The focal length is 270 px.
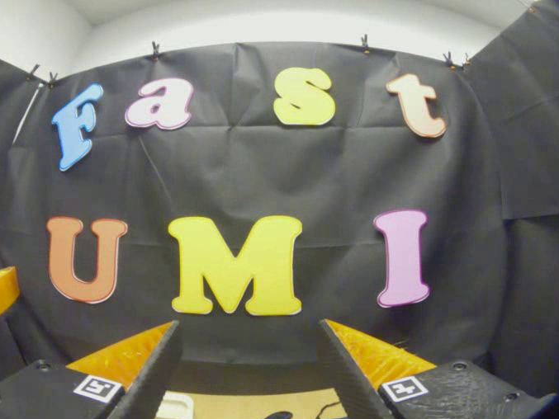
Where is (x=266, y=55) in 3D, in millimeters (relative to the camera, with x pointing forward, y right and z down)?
(758, -24, -570)

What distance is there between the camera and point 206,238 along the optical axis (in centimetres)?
68.3

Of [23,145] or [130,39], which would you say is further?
[130,39]

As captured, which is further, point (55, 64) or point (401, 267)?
point (55, 64)

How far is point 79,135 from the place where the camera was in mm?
711

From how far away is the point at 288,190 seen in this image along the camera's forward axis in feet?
2.308

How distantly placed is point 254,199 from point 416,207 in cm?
44.3

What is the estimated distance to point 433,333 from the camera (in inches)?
25.50

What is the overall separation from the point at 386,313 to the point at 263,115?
0.704 meters

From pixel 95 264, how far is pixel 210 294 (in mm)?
374

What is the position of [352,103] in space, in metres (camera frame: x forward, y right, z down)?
(0.737, 0.225, -0.358)

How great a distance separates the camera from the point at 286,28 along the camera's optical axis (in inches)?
34.80

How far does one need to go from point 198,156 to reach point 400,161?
0.560m

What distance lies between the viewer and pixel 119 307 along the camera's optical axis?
2.109 ft

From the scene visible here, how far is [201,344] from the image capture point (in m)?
0.633

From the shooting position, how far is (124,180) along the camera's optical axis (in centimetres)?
71.3

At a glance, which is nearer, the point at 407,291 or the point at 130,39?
the point at 407,291

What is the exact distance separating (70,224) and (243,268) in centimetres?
56.3

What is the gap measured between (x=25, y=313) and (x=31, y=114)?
91.8 centimetres

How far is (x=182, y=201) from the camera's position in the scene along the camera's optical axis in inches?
27.54

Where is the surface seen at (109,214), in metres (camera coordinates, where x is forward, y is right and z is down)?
(0.694, -0.499, 0.009)
